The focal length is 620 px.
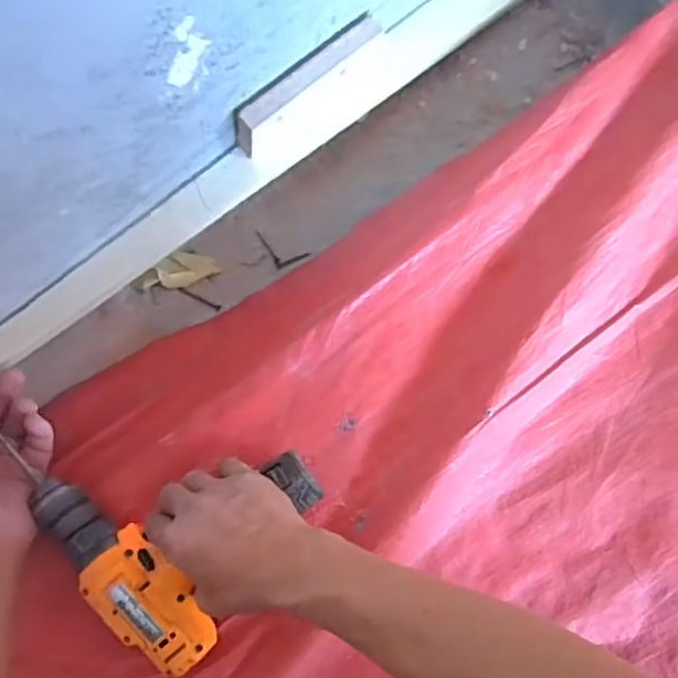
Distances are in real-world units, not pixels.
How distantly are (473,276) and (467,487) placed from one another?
18.9cm

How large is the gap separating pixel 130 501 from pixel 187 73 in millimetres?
330

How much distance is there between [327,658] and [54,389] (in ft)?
1.12

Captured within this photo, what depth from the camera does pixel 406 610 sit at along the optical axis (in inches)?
14.08

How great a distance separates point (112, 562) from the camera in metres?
0.48

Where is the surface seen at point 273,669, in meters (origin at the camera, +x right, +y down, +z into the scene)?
(-0.057, 0.293, 0.509)

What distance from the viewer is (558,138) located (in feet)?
1.91

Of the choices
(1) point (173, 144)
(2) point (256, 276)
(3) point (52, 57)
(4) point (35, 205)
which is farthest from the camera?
(2) point (256, 276)

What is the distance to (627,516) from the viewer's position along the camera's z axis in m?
0.52

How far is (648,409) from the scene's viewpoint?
1.768 feet

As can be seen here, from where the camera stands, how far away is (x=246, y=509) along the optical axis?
44.5cm

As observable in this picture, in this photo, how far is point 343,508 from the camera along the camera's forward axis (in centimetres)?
52.9

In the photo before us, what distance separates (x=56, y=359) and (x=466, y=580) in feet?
1.35

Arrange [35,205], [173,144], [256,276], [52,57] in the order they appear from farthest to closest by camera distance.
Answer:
1. [256,276]
2. [173,144]
3. [35,205]
4. [52,57]

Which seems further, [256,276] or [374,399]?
[256,276]

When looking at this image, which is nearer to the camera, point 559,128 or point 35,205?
point 35,205

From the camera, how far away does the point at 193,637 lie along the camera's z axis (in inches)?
18.55

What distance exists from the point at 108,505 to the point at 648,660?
49.5cm

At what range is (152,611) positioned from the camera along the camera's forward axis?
1.539ft

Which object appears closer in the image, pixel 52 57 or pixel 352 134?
pixel 52 57

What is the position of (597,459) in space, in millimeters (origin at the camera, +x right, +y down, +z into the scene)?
(234, 112, 535)

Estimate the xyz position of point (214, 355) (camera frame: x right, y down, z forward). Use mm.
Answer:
(-112, 22, 589)

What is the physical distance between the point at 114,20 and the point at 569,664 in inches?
17.21
